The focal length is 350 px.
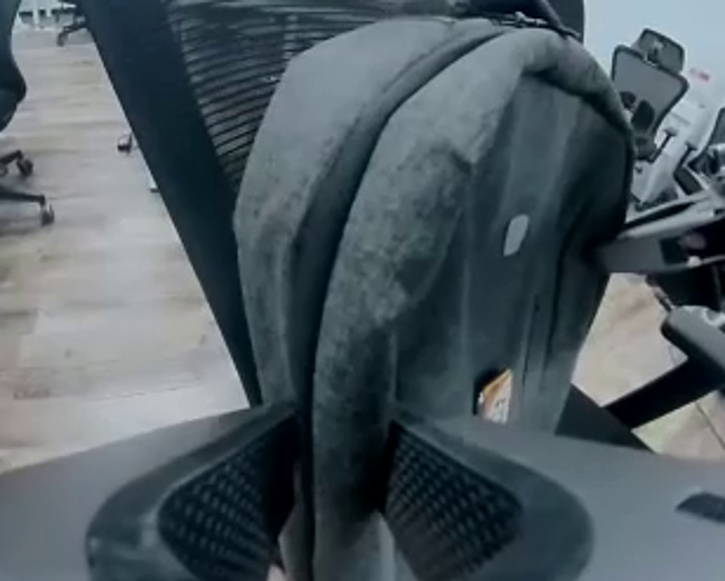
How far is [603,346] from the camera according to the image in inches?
50.74

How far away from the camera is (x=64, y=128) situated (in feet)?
4.373

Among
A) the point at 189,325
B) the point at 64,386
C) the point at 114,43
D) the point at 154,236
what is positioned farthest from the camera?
the point at 154,236

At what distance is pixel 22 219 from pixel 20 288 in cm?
34.7

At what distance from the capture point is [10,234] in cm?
88.7

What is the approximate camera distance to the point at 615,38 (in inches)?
98.76

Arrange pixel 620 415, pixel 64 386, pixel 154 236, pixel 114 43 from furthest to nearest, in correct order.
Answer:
pixel 154 236
pixel 64 386
pixel 620 415
pixel 114 43

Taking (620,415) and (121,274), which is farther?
(121,274)

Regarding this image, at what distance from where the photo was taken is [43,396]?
669 millimetres

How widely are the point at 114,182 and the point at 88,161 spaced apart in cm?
23.8

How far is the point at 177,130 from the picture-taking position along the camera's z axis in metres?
0.128

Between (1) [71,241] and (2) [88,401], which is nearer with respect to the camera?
(2) [88,401]

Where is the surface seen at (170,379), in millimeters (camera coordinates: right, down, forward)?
(-468, 236, 815)

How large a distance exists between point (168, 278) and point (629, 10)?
4.209 meters

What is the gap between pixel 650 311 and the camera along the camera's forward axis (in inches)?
59.88

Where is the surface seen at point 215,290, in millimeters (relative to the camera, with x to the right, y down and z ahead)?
(-70, 1, 162)

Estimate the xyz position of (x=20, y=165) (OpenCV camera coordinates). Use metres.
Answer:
(-1.427, -0.463, 1.035)

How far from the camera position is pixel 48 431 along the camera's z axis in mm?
629

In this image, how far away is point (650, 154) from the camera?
1941 millimetres

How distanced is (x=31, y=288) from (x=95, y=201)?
444 millimetres

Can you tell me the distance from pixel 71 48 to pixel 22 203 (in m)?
2.509

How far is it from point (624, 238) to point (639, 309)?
1.698m

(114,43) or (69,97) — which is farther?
(69,97)
